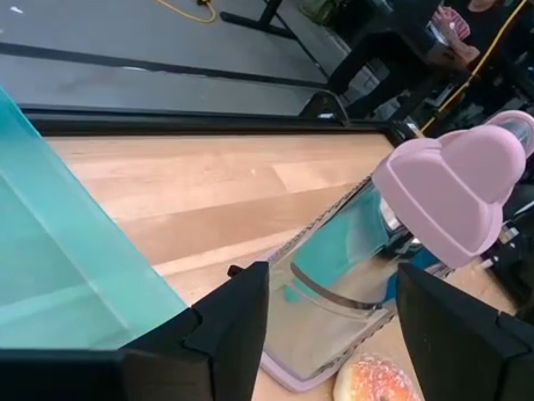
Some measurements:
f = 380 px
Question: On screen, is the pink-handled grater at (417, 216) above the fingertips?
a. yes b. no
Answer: a

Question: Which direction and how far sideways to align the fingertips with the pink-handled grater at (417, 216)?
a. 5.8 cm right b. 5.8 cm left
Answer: a

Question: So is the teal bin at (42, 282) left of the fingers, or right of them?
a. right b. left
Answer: b

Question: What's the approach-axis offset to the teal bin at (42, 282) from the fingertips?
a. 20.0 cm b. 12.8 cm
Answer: b

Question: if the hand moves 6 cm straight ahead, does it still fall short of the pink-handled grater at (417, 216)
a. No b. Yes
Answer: b

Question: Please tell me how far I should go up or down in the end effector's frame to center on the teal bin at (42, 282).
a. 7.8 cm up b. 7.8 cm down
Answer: b

